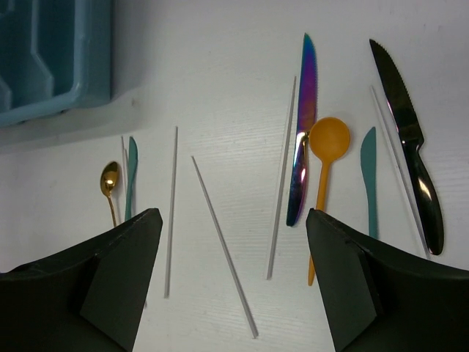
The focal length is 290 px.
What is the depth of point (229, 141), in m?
0.36
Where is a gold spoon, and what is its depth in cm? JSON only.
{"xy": [110, 176], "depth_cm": 43.9}
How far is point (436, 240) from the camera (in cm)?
25.4
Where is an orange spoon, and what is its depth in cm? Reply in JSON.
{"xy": [330, 135], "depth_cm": 29.5}
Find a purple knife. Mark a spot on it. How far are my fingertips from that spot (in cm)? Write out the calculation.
Where the fingertips would meet: at (232, 215), depth ~ 14.9 cm
Purple knife: at (308, 78), depth ~ 31.7 cm
Forward = object depth - fingertip depth = 31.7 - 14.9 = 16.8 cm
Right of the fingertips ~ 8.5 cm
Down from the fingertips ~ -12.7 cm
Distance = sqrt(forward**2 + right**2 + down**2) = sqrt(16.8**2 + 8.5**2 + (-12.7)**2) = 22.7 cm
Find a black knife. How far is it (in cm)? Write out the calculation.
Location: (399, 103)
Edges: (385, 50), (441, 250)
Span in the image = sqrt((441 - 385)**2 + (250 - 50)**2) = 208 px
Physical span ~ 19.6 cm
Distance = focal length * physical span / span in the image = 290 * 19.6 / 208 = 27.3 cm
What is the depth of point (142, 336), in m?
0.40
